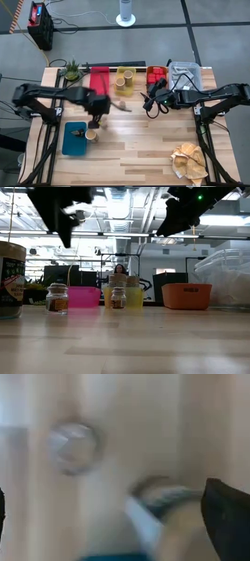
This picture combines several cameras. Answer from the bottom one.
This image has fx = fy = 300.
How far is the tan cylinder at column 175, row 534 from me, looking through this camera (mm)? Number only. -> 173
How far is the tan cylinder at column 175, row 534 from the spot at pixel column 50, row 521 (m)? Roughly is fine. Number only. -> 0.13
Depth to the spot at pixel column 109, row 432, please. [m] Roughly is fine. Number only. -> 0.26
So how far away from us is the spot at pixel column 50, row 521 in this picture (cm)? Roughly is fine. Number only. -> 27
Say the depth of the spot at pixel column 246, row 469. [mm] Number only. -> 303
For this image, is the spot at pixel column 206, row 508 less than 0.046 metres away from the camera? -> no
